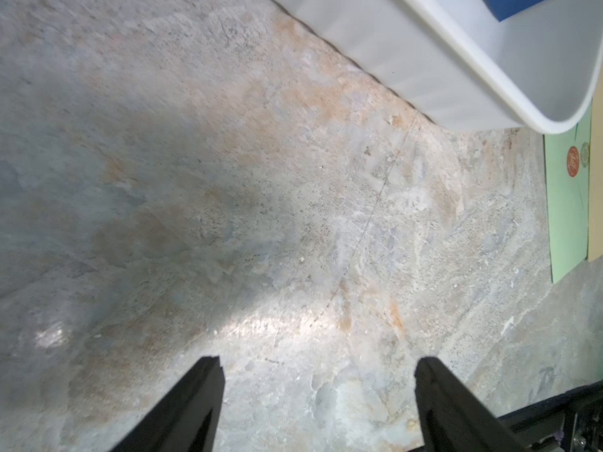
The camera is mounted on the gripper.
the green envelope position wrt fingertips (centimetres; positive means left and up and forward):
(-25.3, 2.0, 21.1)
